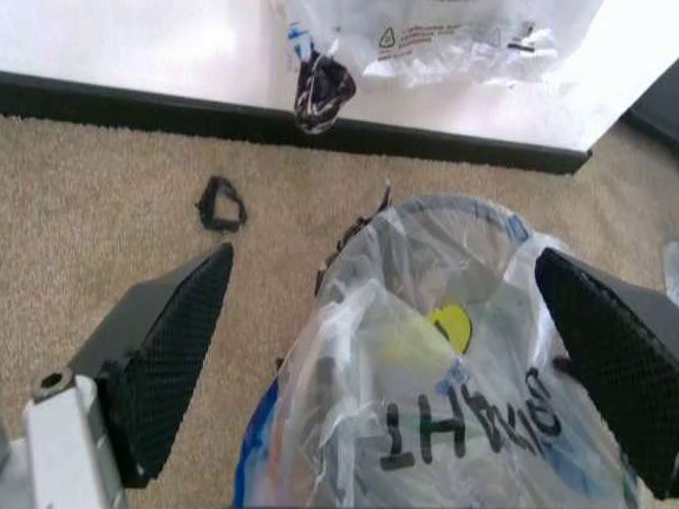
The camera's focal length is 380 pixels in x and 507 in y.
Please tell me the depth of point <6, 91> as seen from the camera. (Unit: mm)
~456 millimeters
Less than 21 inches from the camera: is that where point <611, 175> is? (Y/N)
N
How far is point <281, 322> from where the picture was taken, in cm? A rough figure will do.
~50 centimeters
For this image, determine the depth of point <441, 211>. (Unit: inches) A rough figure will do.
~11 inches
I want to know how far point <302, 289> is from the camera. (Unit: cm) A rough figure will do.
~52 centimeters
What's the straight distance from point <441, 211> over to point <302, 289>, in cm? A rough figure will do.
~27 centimeters
